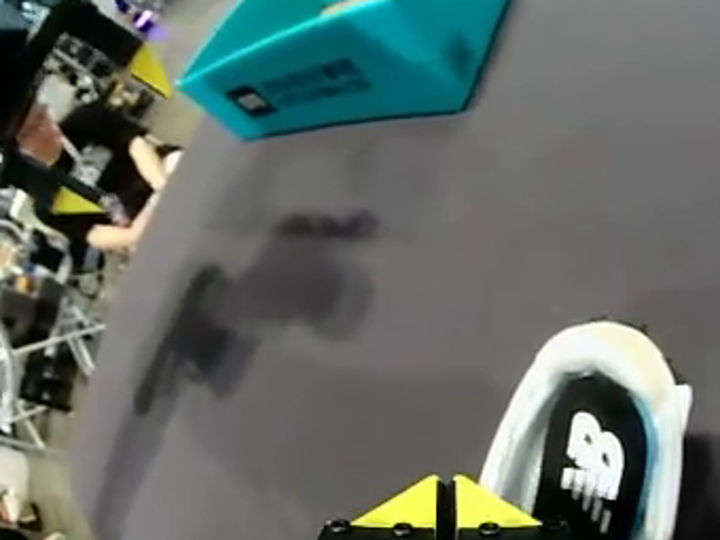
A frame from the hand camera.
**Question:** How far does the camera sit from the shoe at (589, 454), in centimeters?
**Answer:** 16.7 cm

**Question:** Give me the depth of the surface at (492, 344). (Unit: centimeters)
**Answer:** 29.2 cm

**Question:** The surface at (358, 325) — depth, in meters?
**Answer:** 0.366 m

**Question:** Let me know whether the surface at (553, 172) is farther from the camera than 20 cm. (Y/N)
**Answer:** Y

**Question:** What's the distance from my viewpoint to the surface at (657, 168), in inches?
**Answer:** 10.6 in

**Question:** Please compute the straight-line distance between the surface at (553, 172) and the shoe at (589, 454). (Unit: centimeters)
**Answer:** 22.5 cm

